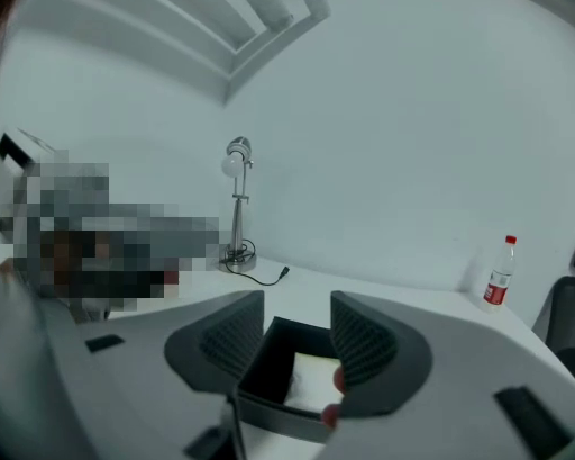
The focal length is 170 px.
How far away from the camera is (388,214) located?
48.2 centimetres

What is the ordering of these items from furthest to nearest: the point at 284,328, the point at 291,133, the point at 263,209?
the point at 263,209 > the point at 291,133 > the point at 284,328

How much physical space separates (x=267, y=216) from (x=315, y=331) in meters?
0.50

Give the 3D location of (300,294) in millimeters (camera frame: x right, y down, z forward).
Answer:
(35, 180, 468)

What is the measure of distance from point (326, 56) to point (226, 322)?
0.81 metres

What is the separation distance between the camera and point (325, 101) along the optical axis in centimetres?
49.2

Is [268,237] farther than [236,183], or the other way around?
[268,237]

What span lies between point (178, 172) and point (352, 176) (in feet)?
2.20

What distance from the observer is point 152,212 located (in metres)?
0.55

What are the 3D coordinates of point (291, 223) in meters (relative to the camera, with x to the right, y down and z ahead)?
(0.015, -0.025, 0.634)

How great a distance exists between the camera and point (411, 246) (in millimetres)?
466

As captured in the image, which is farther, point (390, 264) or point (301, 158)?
point (301, 158)

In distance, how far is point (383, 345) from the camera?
6.3 centimetres

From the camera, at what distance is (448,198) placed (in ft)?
1.28

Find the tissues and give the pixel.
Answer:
(310, 380)

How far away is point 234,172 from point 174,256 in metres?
0.28

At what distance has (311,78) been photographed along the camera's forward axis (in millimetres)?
491

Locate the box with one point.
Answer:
(280, 371)

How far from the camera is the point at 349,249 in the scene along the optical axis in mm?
555
